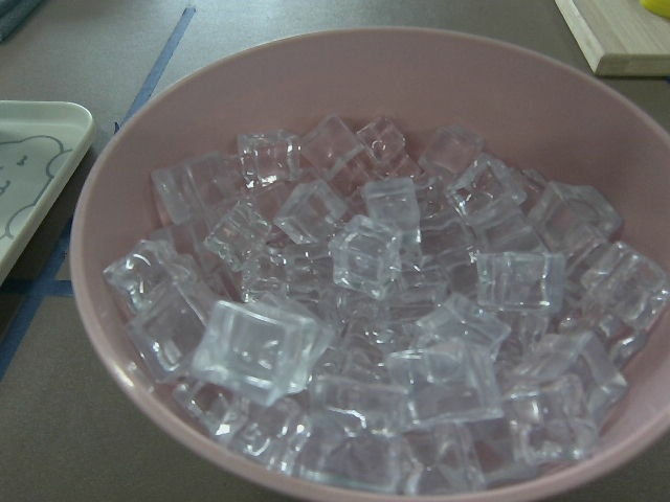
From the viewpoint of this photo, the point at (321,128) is 24 centimeters away.
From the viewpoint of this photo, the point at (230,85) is 21 centimeters away.
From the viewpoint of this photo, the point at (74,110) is 34 centimeters away.
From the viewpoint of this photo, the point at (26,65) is 40 centimeters away.
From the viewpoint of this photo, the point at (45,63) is 40 centimeters away.
